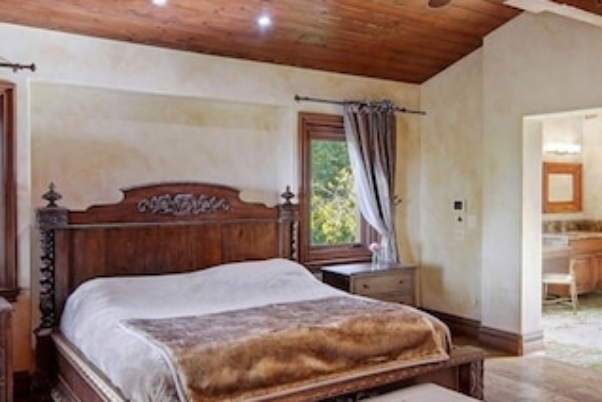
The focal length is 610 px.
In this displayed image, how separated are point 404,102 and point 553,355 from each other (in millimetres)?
2972

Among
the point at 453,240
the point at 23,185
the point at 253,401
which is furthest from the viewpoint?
the point at 453,240

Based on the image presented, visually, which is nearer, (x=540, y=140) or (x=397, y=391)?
(x=397, y=391)

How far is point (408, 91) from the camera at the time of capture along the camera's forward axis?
651 cm

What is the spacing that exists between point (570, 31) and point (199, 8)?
303 cm

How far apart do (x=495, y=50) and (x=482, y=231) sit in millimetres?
1767

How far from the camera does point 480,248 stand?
5934 millimetres

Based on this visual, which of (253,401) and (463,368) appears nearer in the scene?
(253,401)

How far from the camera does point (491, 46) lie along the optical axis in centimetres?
554

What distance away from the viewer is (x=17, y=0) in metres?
4.29

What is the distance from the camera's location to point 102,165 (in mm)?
5082

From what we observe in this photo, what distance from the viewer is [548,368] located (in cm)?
490

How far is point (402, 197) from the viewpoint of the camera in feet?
21.6

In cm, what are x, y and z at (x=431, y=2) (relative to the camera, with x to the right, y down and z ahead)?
(110, -167, 493)

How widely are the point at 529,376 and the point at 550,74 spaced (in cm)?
255

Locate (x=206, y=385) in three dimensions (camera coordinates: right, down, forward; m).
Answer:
(-0.42, 0.86, 2.97)

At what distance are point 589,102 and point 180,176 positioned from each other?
11.5 feet

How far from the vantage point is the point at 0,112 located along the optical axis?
15.2ft

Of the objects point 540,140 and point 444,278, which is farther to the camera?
point 444,278

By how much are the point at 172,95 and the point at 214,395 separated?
297 centimetres

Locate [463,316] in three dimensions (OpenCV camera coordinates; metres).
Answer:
(1.69, 1.19, 6.16)

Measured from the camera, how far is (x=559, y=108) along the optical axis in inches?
194

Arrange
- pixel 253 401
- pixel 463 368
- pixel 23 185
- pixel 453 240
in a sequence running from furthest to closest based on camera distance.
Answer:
pixel 453 240
pixel 23 185
pixel 463 368
pixel 253 401
